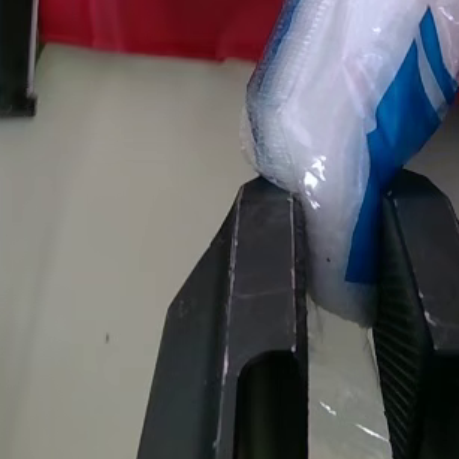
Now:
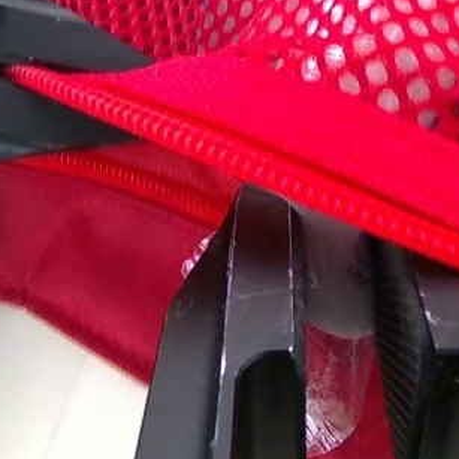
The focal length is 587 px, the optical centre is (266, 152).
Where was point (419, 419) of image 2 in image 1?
on the gripper
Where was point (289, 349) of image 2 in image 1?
on the gripper
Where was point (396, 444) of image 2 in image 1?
on the gripper
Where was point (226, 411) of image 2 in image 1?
on the gripper
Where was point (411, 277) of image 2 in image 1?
on the gripper
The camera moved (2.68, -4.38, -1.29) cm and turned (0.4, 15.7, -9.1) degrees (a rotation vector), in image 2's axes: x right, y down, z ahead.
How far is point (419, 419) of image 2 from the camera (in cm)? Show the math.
Match in image 1: it moves with the camera, so can't triangulate
Depth ≈ 6.3 cm
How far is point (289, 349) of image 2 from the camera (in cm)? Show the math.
Match in image 1: it moves with the camera, so can't triangulate
Depth ≈ 5.9 cm
